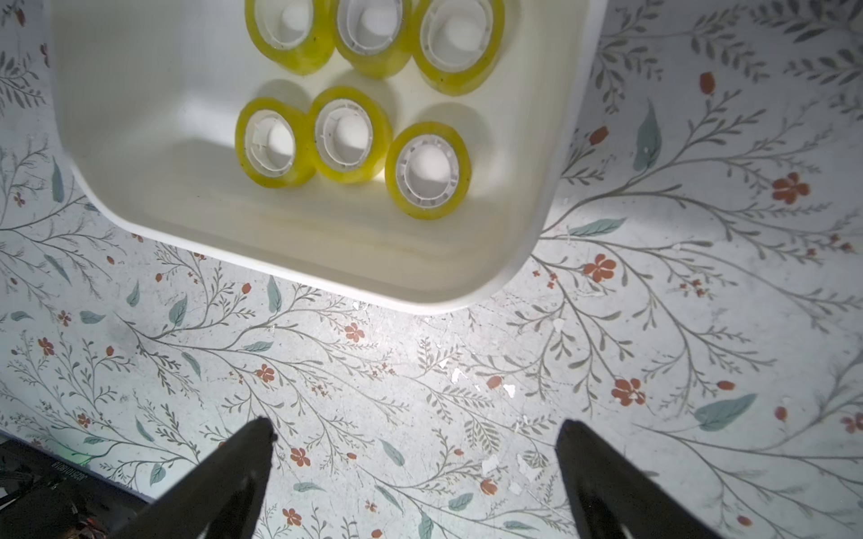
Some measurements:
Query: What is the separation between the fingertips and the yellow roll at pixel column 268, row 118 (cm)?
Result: 18.7 centimetres.
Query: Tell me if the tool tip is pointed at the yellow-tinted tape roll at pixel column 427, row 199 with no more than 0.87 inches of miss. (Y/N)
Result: N.
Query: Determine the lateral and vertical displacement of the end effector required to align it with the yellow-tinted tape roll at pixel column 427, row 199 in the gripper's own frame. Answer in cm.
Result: Right 0.3 centimetres, up 4.2 centimetres.
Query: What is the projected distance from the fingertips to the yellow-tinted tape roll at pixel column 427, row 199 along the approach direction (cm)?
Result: 10.9 centimetres.
